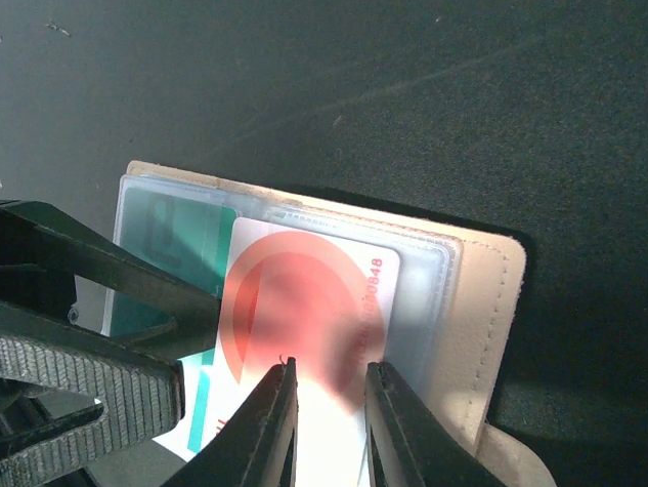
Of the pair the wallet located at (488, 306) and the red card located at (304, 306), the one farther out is the red card.
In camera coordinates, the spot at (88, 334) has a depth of 85 mm.
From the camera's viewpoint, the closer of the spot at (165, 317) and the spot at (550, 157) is the spot at (550, 157).
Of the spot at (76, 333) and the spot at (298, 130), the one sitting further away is the spot at (298, 130).
